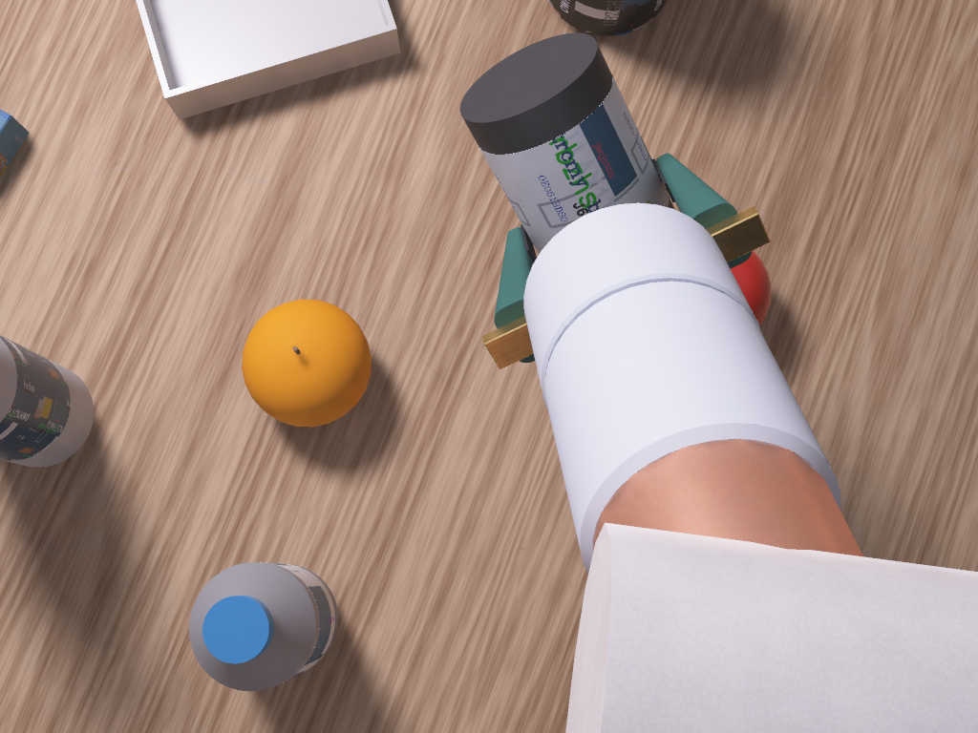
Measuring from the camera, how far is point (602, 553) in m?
0.28

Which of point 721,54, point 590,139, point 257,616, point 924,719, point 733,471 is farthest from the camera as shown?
point 721,54

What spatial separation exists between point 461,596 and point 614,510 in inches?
14.60

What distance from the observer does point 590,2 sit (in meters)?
0.69

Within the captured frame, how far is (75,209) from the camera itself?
2.349ft

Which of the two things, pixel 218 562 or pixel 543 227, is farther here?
pixel 218 562

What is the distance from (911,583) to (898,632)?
1.8cm

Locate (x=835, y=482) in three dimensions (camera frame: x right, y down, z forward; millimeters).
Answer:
(95, 32, 332)

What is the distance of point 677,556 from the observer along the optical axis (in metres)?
0.26

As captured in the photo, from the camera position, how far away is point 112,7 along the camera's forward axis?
2.421ft

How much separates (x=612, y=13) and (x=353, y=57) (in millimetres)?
154

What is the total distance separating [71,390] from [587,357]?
0.39 m

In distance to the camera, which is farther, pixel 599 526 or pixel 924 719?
pixel 599 526

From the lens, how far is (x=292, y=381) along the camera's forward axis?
0.64 meters

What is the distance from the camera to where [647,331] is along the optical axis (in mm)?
357

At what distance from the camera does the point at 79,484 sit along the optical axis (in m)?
0.69

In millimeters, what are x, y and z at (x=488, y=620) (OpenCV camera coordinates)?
(0, 142, 676)
